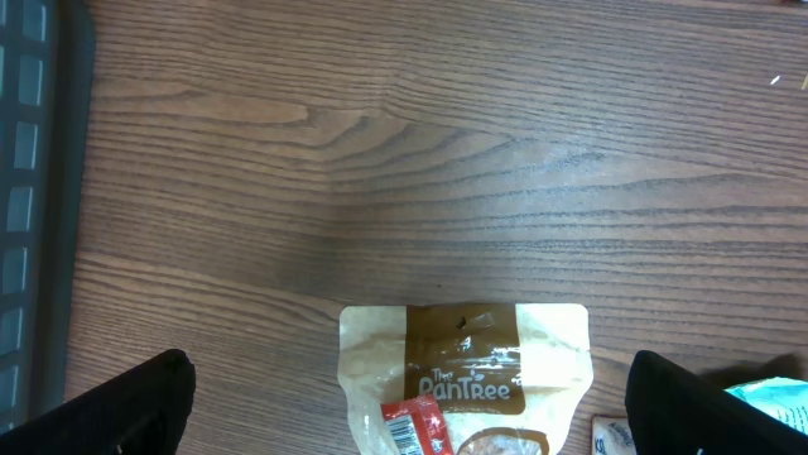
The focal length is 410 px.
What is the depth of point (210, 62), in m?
0.272
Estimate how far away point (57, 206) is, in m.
0.263
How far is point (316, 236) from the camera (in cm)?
27.1
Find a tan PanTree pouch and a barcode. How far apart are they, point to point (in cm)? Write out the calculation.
Tan PanTree pouch: pixel (489, 355), depth ≈ 24.8 cm
Barcode: pixel (399, 425), depth ≈ 23.9 cm
Offset in the image plane ≈ 6.6 cm
Depth offset = 24.8 - 23.9 = 0.9 cm
Total distance = √(offset in the image plane² + depth offset²) = √(6.6² + 0.9²) = 6.7 cm
